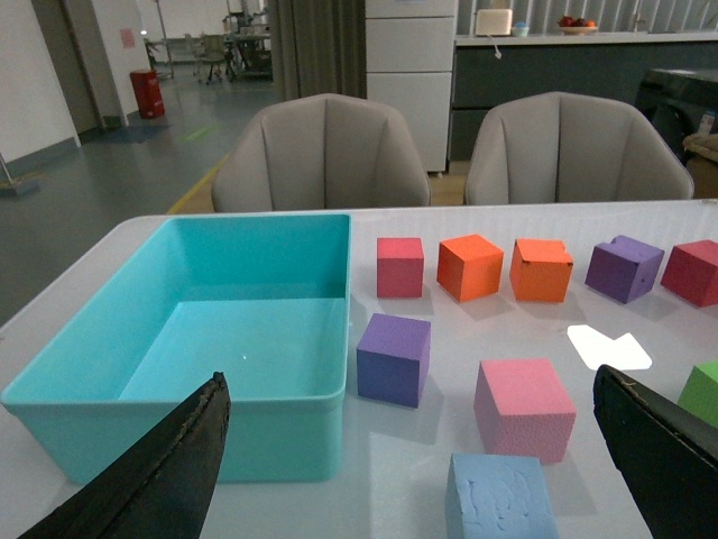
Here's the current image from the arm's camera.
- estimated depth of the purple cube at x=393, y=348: 400 mm
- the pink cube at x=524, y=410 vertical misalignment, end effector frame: Down 184 mm
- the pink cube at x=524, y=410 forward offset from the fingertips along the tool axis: 161 mm
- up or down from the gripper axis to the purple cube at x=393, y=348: Down
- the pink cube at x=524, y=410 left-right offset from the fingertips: Right 116 mm
